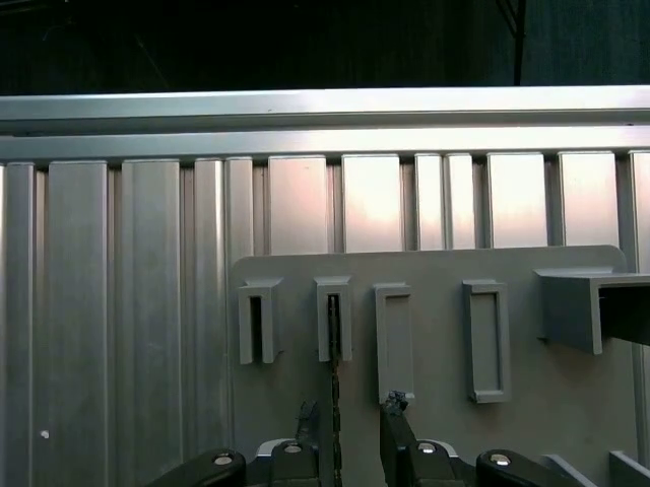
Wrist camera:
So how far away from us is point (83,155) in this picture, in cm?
21.6 centimetres.
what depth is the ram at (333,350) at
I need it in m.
I'd say 0.186 metres.
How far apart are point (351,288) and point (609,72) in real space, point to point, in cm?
Roughly 127.5 centimetres.
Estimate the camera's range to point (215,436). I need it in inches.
8.3 inches, roughly.
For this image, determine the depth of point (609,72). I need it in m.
1.090 metres.
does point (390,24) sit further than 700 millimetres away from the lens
yes
